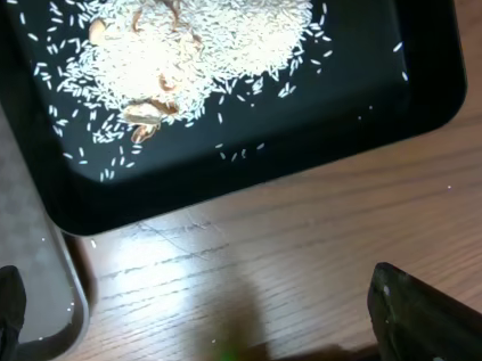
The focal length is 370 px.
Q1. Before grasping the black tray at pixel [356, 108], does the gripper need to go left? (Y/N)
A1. N

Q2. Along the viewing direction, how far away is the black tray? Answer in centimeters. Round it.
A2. 26 cm

